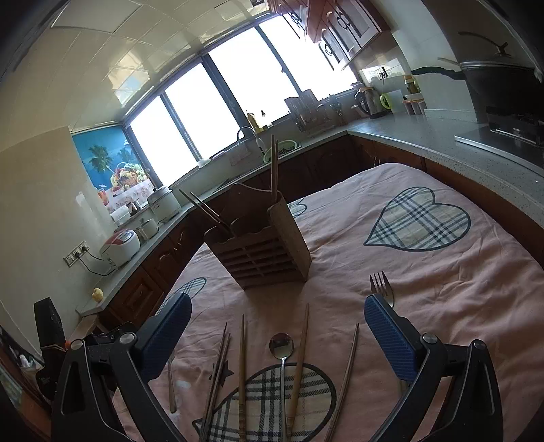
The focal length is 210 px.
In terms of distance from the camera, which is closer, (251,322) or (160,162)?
(251,322)

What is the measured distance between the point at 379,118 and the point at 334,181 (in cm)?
56.3

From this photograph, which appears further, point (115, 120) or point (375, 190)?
point (115, 120)

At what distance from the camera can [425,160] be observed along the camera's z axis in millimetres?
454

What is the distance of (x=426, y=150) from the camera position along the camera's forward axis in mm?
399

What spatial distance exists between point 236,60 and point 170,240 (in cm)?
223.3

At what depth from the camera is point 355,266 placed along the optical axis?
0.987ft

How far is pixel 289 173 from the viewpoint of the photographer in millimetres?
1450

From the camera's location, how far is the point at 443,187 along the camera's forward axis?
318 millimetres

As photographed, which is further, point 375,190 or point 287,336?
point 375,190

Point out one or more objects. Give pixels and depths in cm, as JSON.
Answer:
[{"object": "fork", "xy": [381, 287], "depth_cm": 23.8}, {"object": "spoon", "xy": [281, 347], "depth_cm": 23.4}]

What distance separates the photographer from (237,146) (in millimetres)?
2087

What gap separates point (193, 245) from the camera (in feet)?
5.377

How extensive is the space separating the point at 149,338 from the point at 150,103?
300.1cm

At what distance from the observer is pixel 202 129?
225.9cm

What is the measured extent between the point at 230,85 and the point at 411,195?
253.7 cm

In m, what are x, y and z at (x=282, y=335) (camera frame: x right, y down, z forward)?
(0.007, 0.129, 0.242)

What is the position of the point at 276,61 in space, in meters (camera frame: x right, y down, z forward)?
(0.000, -2.075, 1.900)
